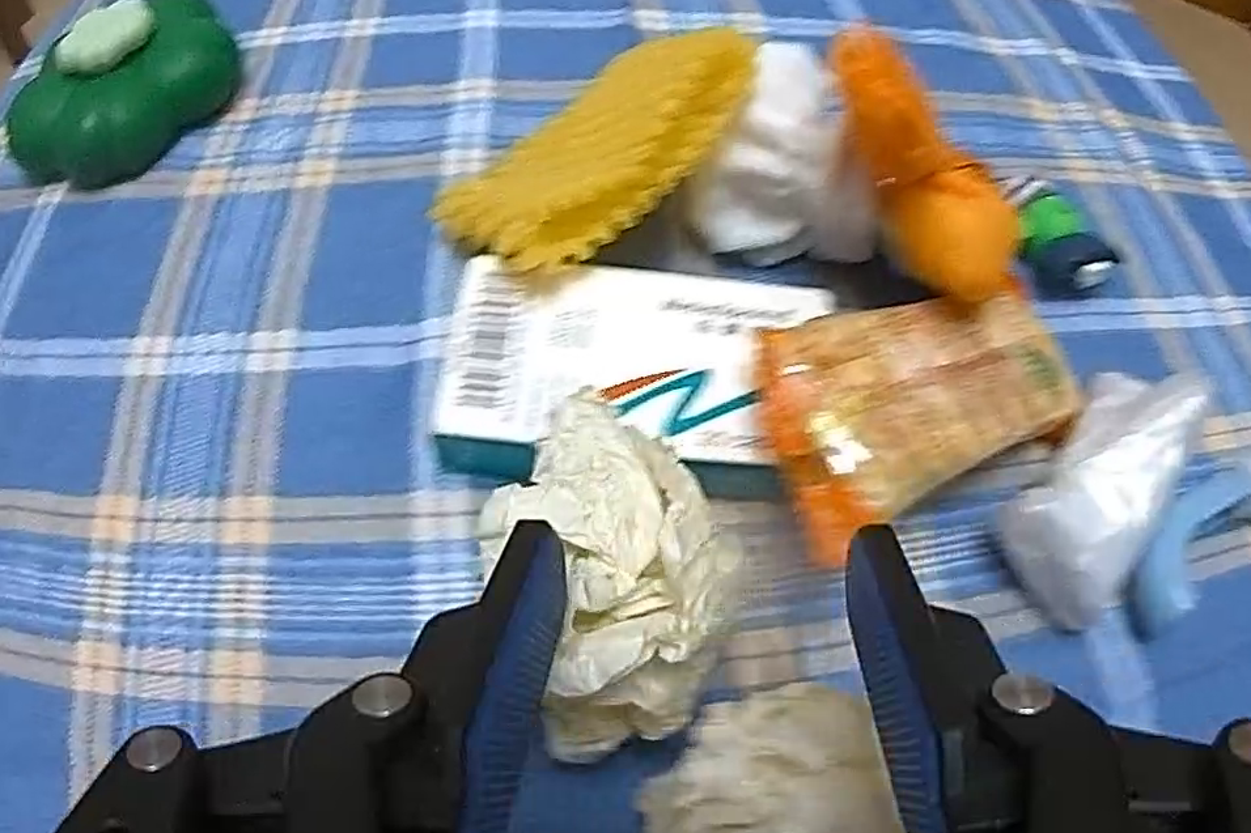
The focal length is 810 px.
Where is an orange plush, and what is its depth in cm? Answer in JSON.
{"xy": [923, 164], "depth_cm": 16.9}
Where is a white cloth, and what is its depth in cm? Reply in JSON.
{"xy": [777, 153], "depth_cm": 20.0}
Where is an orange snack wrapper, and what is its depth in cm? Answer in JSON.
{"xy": [908, 415], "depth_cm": 16.1}
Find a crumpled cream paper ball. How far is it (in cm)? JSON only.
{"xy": [640, 585], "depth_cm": 12.7}
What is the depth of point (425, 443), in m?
0.178
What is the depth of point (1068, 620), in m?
0.165
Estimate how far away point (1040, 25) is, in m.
0.350
